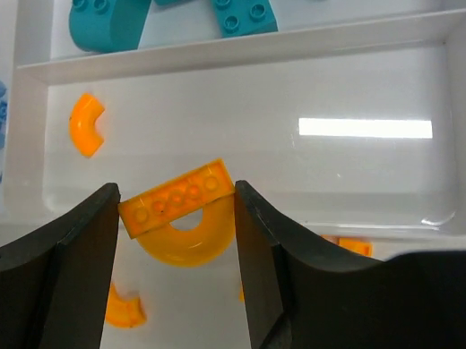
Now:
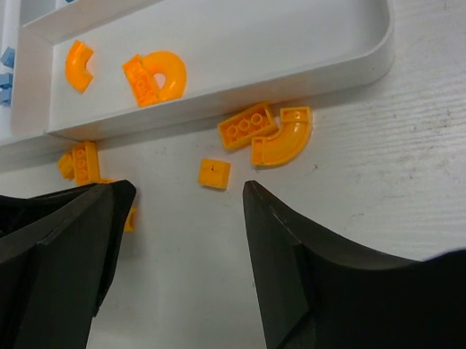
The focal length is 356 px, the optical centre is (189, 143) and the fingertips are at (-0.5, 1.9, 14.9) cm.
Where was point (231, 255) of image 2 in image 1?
out of view
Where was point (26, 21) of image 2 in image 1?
[22, 63]
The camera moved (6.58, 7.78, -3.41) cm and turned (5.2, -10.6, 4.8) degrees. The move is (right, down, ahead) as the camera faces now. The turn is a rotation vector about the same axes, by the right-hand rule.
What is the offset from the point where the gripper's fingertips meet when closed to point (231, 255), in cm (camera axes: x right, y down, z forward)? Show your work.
In image 1: out of view, so can't triangulate
Depth ≈ 20.4 cm
Right of the camera = (x - centre x) × depth / focal length = (231 - 189) × 20.4 / 356 = 2.4 cm
Down from the camera = (y - centre y) × depth / focal length = (255 - 143) × 20.4 / 356 = 6.4 cm
Offset = (right, down, depth) - fingertips = (2.4, 6.4, 20.4) - (-0.5, 1.9, 14.9) = (2.9, 4.5, 5.5) cm
Between the fingers? no
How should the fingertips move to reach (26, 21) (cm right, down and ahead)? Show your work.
In image 1: (22, 63)
Lens distortion: small
Corrected for the turn = (22, 63) rotated by (-5.2, 10.6, -4.8) degrees = (94, 111)
Shift in y = 111 - 21 = 90 px
Pixels from centre = 111 - 143 = -32 px
Depth = (focal length × move down - pixels from centre × move ahead) / shift = (356 × 7.78 - (-32) × (-3.41)) / 90 = (2769.68 - 109.12) / 90 = 2660.56 / 90 = 29.6 cm
Right of the camera ≈ -13.8 cm
Down from the camera ≈ -10.3 cm
Offset = (right, down, depth) - fingertips = (-13.8, -10.3, 29.6) - (-0.5, 1.9, 14.9) = (-13.3, -12.2, 14.7) cm
Between the fingers? no
